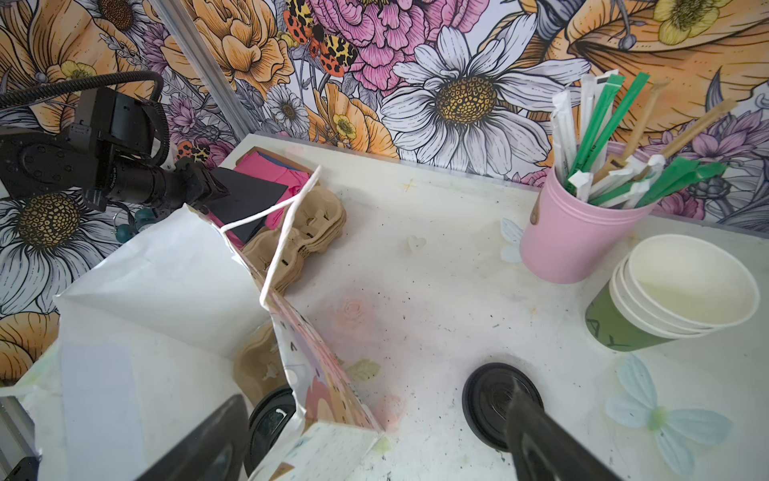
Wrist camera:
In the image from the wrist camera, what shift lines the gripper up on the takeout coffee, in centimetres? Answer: left: 9.5 cm; down: 14.9 cm
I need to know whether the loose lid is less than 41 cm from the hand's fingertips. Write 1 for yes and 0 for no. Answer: 1
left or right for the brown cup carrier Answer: left
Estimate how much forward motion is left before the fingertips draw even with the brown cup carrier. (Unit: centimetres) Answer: 21.2 cm
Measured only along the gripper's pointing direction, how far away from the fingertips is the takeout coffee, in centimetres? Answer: 9.8 cm
